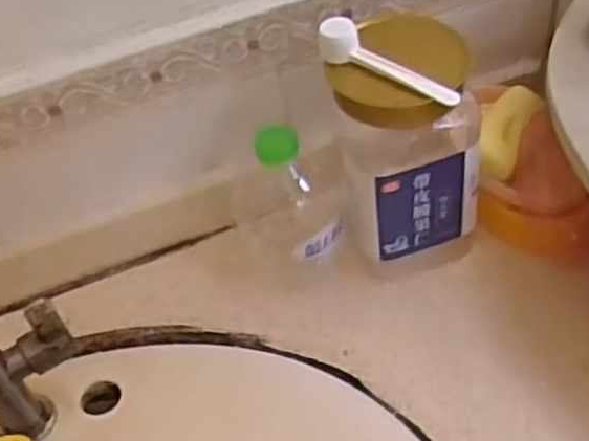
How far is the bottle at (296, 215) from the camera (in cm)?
63.3
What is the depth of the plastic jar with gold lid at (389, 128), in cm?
61.7
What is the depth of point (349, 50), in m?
0.531
